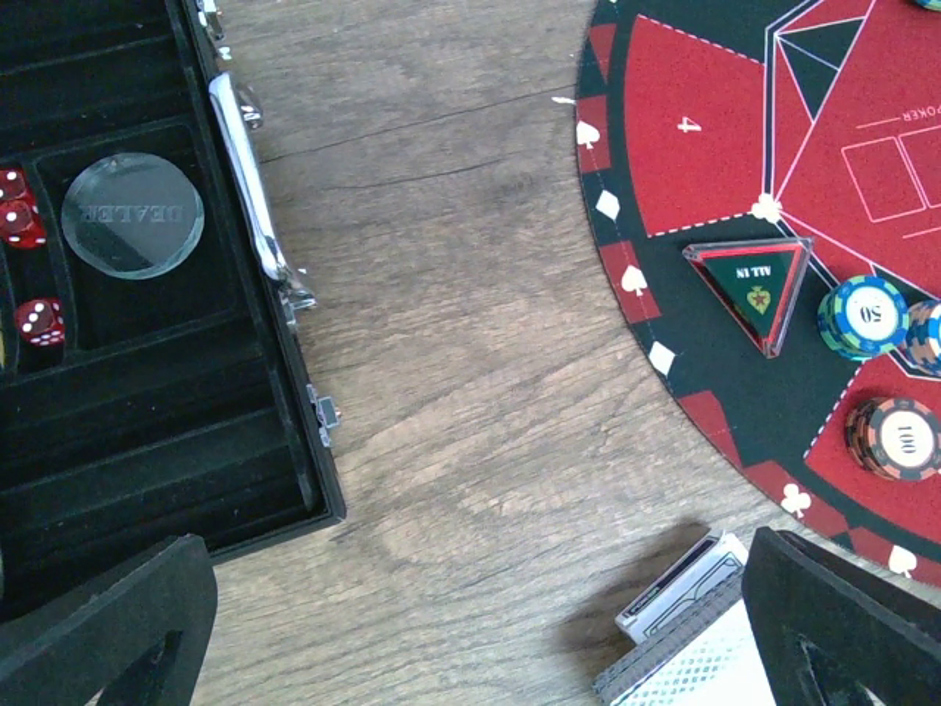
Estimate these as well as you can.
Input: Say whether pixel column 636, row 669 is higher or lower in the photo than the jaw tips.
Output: Lower.
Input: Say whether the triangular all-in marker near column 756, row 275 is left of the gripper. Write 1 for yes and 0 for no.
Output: 0
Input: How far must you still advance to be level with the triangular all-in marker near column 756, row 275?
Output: 21.4 centimeters.
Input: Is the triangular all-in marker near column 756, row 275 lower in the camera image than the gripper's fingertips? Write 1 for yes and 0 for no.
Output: 0.
